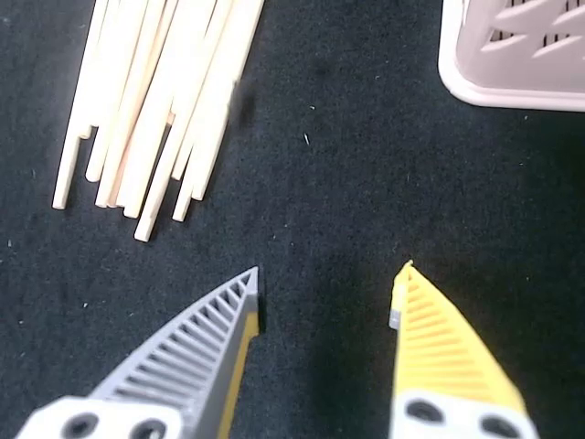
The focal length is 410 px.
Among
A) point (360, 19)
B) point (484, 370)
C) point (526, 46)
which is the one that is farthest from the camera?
point (360, 19)

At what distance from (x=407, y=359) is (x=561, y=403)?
74 millimetres

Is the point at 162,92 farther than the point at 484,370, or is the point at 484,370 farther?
the point at 162,92

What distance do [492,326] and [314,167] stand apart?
8.6 cm

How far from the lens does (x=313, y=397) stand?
5.74 inches

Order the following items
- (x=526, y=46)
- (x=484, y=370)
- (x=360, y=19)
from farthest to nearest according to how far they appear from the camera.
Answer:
(x=360, y=19) > (x=526, y=46) > (x=484, y=370)

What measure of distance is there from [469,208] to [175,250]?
11.5 centimetres

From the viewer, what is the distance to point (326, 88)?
0.179 meters

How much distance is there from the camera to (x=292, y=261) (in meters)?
0.160

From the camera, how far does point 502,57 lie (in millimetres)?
144

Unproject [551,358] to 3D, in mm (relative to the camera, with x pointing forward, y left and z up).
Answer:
(137, -89, -48)

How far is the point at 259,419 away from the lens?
0.147 metres

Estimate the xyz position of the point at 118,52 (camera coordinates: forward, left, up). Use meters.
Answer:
(0.197, 0.078, 0.076)

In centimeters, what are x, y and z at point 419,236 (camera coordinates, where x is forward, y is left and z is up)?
(15.5, -5.1, -0.8)

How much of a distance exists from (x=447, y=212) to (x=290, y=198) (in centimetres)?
6.0

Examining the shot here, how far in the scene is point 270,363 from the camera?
15.1 cm

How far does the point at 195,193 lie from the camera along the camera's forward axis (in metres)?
0.172

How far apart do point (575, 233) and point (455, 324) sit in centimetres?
7.3

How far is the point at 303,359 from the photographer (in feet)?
0.491

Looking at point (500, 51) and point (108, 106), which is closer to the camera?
point (500, 51)

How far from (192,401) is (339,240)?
0.304ft

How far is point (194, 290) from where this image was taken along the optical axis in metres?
0.163

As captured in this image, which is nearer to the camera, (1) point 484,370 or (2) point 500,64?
(1) point 484,370
